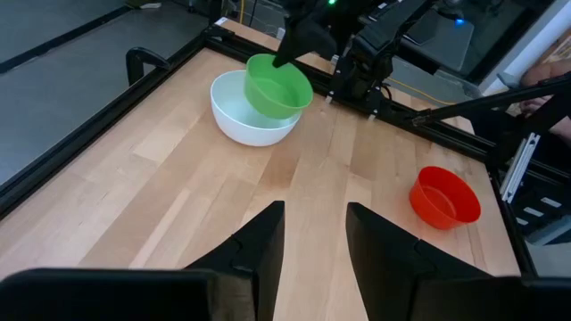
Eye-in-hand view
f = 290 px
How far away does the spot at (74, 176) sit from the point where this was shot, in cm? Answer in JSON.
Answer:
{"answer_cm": 36.9}
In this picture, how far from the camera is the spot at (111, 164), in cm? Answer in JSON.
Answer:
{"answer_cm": 39.7}
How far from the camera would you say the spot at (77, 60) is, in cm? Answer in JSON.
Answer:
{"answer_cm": 184.7}
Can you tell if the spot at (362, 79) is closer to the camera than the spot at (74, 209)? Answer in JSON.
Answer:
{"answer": false}
